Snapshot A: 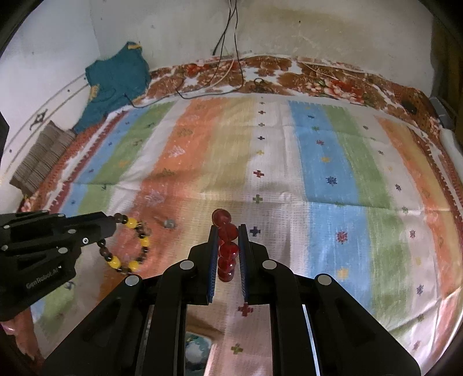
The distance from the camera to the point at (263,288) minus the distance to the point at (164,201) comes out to -9.6 inches.
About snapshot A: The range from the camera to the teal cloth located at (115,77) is 26.0 inches.
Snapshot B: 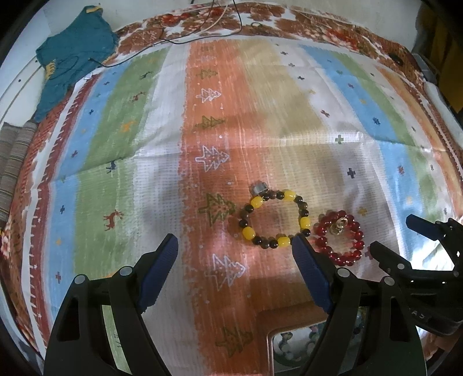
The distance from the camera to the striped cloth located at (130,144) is 9.1 inches.
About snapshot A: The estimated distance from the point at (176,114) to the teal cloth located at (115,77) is 23.7 inches.
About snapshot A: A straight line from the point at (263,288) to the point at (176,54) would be 42.5 inches long.
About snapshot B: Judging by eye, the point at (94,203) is 7.7 inches from the camera.
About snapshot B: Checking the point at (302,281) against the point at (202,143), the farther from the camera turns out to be the point at (202,143).
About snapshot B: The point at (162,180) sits 8.2 inches from the camera.
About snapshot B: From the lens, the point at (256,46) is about 13.7 inches away.
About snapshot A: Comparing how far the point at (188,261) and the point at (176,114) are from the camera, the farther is the point at (176,114).
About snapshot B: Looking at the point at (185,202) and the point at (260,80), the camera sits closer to the point at (185,202).
